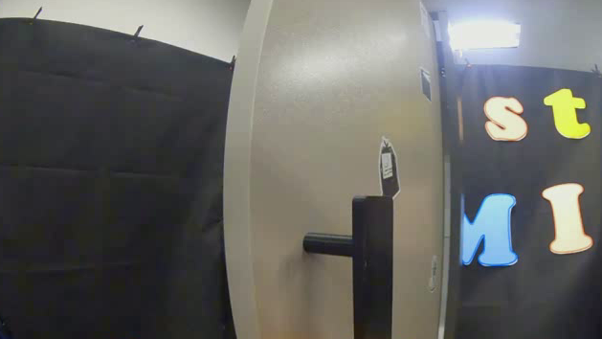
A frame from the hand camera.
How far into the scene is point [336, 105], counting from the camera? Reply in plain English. Around 0.162 meters.
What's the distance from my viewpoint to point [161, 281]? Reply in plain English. Its depth is about 0.881 meters.
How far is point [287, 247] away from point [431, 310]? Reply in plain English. I'd say 0.288 meters.
